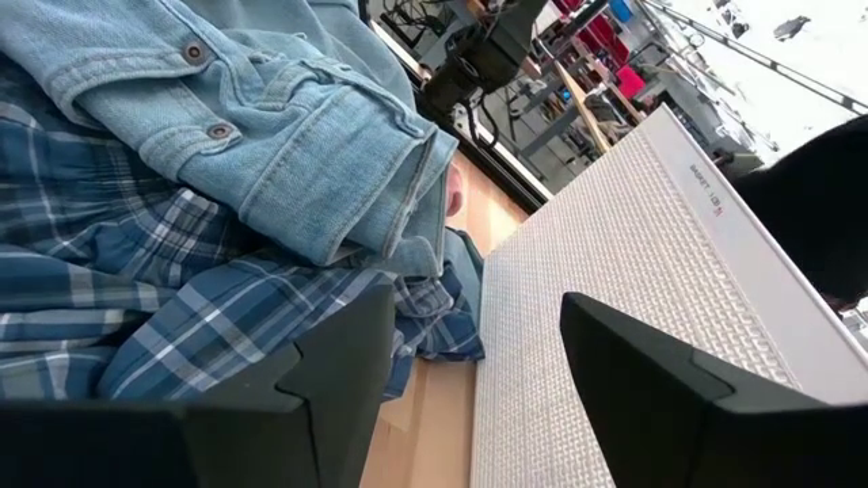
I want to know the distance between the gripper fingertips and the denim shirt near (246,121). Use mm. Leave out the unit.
123

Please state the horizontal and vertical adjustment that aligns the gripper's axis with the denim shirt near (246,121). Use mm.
left by 84 / up by 40

